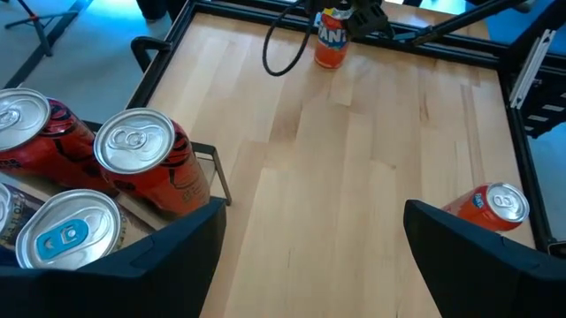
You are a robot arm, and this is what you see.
### Estimate how far from the lens point [409, 255] is.
about 44.5cm

### please estimate depth for point [122, 56]
about 170.1cm

### How far back from the lens is point [132, 150]?
about 19.8cm

### Depth check: which is nearer the camera, point [188, 49] or point [309, 271]?
point [309, 271]

### Can you see whether point [447, 110] or point [373, 20] is farther from the camera?
point [447, 110]

